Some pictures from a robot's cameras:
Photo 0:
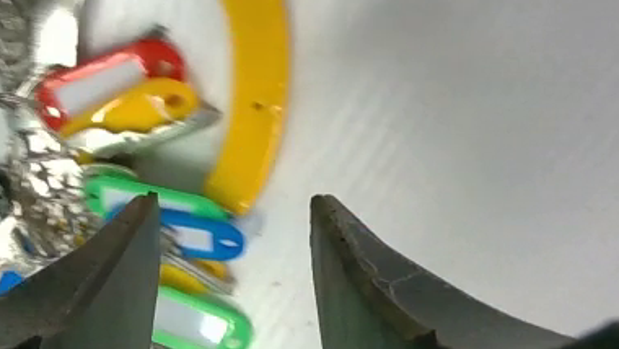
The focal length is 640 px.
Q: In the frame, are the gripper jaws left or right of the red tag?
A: Right.
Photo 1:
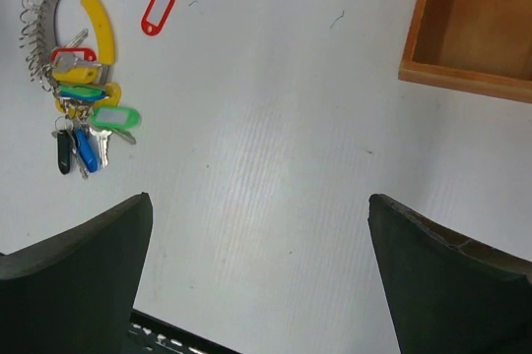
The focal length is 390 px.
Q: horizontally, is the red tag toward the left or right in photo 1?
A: Left.
